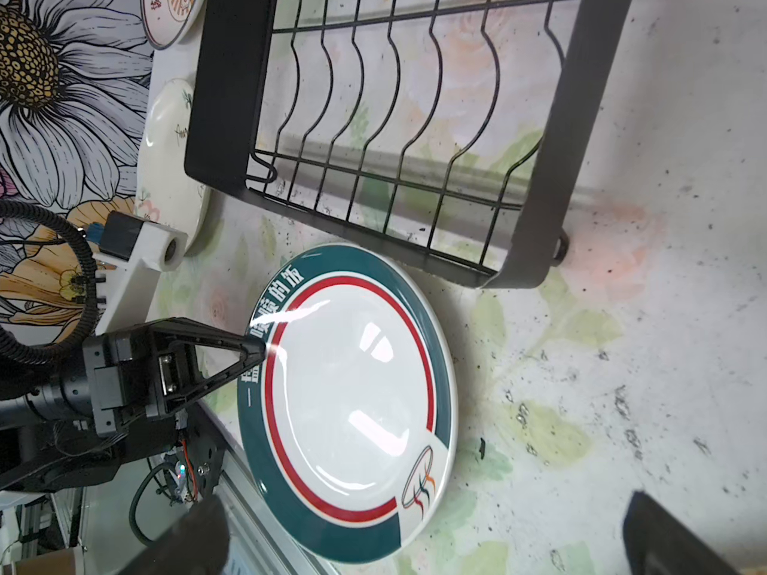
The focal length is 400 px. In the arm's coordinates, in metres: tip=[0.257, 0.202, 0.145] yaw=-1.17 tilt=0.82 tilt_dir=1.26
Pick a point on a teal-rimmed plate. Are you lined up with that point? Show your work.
Teal-rimmed plate: at (353, 404)
Spot straight below the gripper: (591, 402)
Offset right in the image ≈ -0.164 m
Offset up in the image ≈ -0.023 m
Image right, in the arm's axes = (cos(yaw), sin(yaw)) = (cos(-1.17), sin(-1.17)) = (0.390, -0.921)
Image up, in the arm's axes = (-sin(yaw), cos(yaw)) = (0.921, 0.390)
Move = offset right × image right + offset up × image up = -0.164 × (0.390, -0.921) + (-0.023) × (0.921, 0.390) = (-0.085, 0.142) m
New position = tip + move = (0.257, 0.202) + (-0.085, 0.142) = (0.172, 0.344) m
Length of the move = √((-0.085)² + 0.142²) = 0.165 m
Lined up (within 0.02 m)? 0.165 ≥ 0.02, so no
